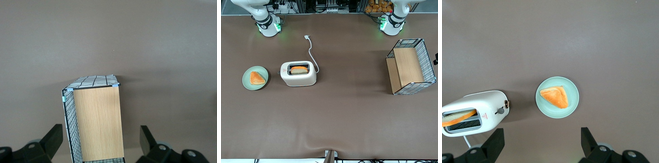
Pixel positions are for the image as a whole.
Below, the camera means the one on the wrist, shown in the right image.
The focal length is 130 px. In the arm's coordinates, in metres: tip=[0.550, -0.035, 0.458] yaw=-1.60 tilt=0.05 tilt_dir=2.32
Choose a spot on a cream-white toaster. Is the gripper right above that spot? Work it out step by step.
Cream-white toaster: pixel (490, 106)
Spot straight below the gripper: (553, 77)
Gap right in the picture ~ -0.232 m
Gap up in the picture ~ -0.088 m
Picture right, in the arm's axes = (cos(yaw), sin(yaw)) = (cos(-1.60), sin(-1.60)) = (-0.029, -1.000)
Picture up, in the arm's axes = (-sin(yaw), cos(yaw)) = (1.000, -0.029)
Move = gap right * picture right + gap up * picture up = -0.232 * (-0.029, -1.000) + (-0.088) * (1.000, -0.029) = (-0.081, 0.235) m
Goal = tip + move = (0.550, -0.035) + (-0.081, 0.235) = (0.469, 0.200) m
Distance to move = sqrt((-0.081)**2 + 0.235**2) = 0.249 m
Lined up (within 0.02 m)? 0.249 >= 0.02, so no
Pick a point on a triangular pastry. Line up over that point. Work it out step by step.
Triangular pastry: pixel (554, 96)
Spot straight below the gripper: (553, 77)
Gap right in the picture ~ 0.003 m
Gap up in the picture ~ -0.080 m
Picture right, in the arm's axes = (cos(yaw), sin(yaw)) = (cos(-1.60), sin(-1.60)) = (-0.029, -1.000)
Picture up, in the arm's axes = (-sin(yaw), cos(yaw)) = (1.000, -0.029)
Move = gap right * picture right + gap up * picture up = 0.003 * (-0.029, -1.000) + (-0.080) * (1.000, -0.029) = (-0.080, -0.001) m
Goal = tip + move = (0.550, -0.035) + (-0.080, -0.001) = (0.470, -0.036) m
Distance to move = sqrt((-0.080)**2 + (-0.001)**2) = 0.080 m
Lined up to begin with (within 0.02 m)? 0.080 >= 0.02, so no
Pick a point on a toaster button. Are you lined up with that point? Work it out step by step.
Toaster button: pixel (500, 110)
Spot straight below the gripper: (553, 77)
Gap right in the picture ~ -0.203 m
Gap up in the picture ~ -0.111 m
Picture right, in the arm's axes = (cos(yaw), sin(yaw)) = (cos(-1.60), sin(-1.60)) = (-0.029, -1.000)
Picture up, in the arm's axes = (-sin(yaw), cos(yaw)) = (1.000, -0.029)
Move = gap right * picture right + gap up * picture up = -0.203 * (-0.029, -1.000) + (-0.111) * (1.000, -0.029) = (-0.105, 0.206) m
Goal = tip + move = (0.550, -0.035) + (-0.105, 0.206) = (0.445, 0.171) m
Distance to move = sqrt((-0.105)**2 + 0.206**2) = 0.231 m
Lined up (within 0.02 m)? 0.231 >= 0.02, so no
